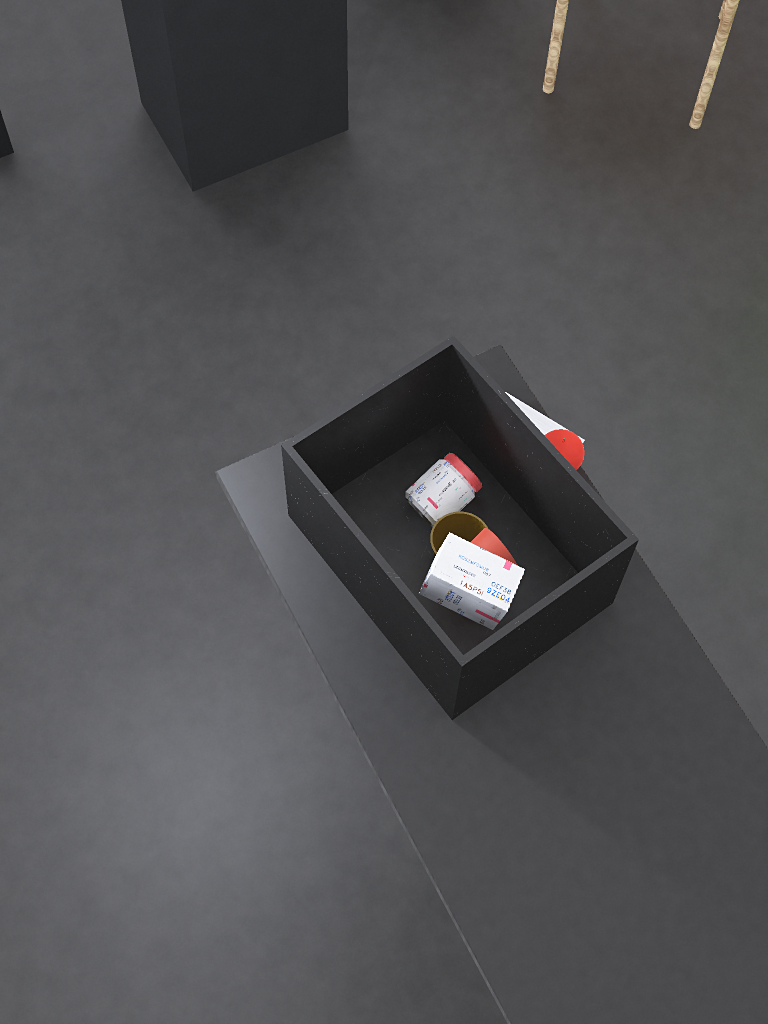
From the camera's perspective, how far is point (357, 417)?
6.636 feet

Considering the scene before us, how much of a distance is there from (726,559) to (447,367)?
121.1 cm

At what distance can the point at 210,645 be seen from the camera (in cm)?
296.4

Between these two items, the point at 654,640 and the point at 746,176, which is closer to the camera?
the point at 654,640

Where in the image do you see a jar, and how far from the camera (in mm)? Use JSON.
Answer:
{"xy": [443, 489], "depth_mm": 2085}

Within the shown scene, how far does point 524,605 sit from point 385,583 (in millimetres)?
280

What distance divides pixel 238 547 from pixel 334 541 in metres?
1.08

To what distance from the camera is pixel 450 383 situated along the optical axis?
83.65 inches

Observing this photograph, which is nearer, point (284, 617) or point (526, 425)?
point (526, 425)

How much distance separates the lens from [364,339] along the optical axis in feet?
10.83

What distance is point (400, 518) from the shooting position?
7.072 feet

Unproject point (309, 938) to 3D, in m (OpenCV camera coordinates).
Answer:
(-0.141, 0.805, 2.706)

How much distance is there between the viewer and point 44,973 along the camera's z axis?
267.2 centimetres

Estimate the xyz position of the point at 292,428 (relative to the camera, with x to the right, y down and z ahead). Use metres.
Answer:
(-0.204, -0.186, 3.194)

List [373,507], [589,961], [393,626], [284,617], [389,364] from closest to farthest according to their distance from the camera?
[589,961]
[393,626]
[373,507]
[284,617]
[389,364]

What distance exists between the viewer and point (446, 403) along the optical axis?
2183 millimetres

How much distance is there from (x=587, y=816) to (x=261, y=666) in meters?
1.12

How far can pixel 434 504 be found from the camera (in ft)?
6.84
